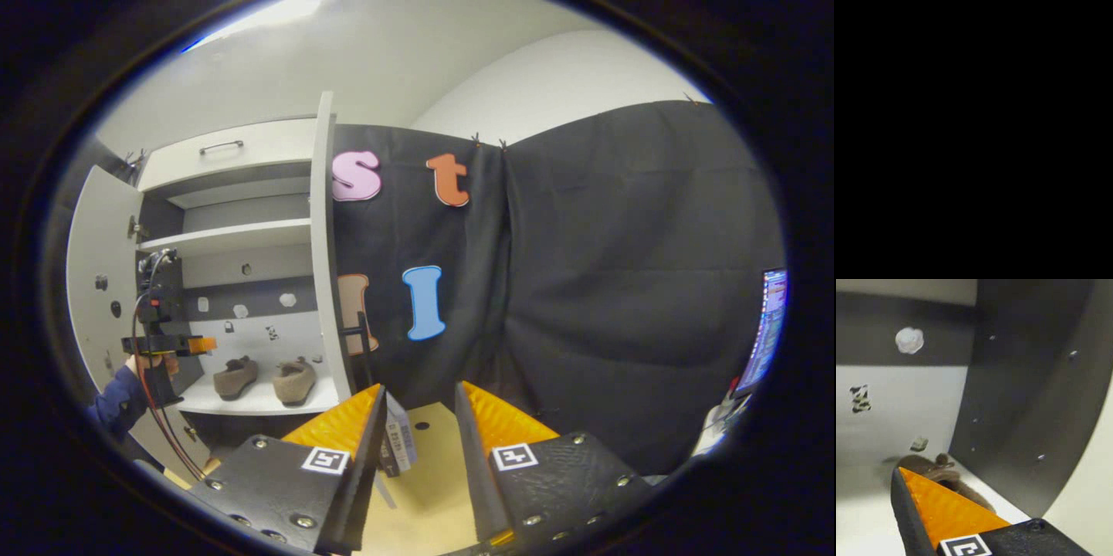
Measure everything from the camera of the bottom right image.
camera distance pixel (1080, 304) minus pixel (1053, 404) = -6.2 centimeters
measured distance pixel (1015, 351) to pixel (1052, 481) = 21.5 centimeters
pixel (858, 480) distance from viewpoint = 40.6 centimeters
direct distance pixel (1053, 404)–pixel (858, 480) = 30.9 centimeters
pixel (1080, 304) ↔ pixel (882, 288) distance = 26.9 centimeters
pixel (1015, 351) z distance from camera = 39.9 centimeters
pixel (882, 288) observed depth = 32.4 centimeters
